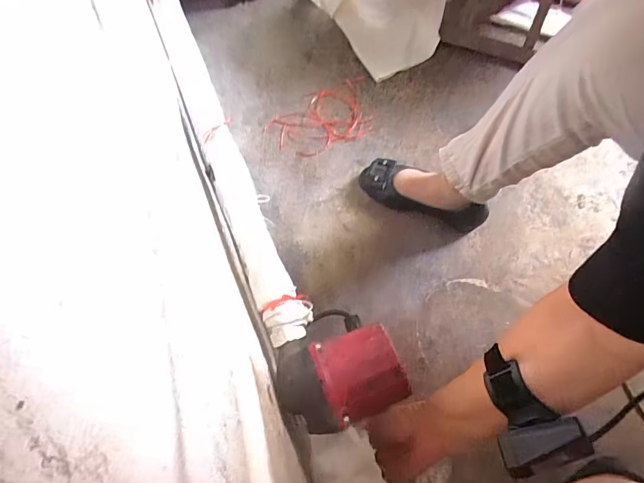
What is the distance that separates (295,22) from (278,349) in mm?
747

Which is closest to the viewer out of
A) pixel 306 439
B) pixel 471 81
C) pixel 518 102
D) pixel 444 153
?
pixel 306 439

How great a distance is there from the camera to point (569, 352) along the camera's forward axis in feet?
1.092

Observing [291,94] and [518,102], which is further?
[291,94]

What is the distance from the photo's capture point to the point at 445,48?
0.832 metres

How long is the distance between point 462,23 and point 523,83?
475 millimetres

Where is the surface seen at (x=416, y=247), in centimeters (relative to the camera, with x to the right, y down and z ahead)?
(16.3, 1.0, 69.9)

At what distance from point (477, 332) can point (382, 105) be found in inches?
18.46

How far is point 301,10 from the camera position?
876 millimetres

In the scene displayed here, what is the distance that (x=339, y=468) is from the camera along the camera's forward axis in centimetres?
37.4

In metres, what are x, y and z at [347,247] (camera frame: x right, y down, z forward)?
(0.044, 0.010, 0.708)

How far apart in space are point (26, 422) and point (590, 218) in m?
0.824

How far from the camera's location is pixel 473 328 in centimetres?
63.2

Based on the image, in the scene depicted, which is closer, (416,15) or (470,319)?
(470,319)

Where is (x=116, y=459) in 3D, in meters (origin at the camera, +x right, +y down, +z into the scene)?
(-0.055, 0.058, 0.112)

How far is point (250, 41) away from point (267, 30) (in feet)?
0.161

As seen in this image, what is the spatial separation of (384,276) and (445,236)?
129 mm

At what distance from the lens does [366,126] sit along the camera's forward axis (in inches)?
31.10

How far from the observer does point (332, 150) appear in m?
0.775

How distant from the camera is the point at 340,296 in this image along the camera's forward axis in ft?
2.204

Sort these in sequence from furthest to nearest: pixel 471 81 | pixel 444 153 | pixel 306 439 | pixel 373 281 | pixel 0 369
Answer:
pixel 471 81
pixel 373 281
pixel 444 153
pixel 306 439
pixel 0 369

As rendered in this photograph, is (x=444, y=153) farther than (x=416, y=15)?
No

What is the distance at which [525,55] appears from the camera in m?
0.814
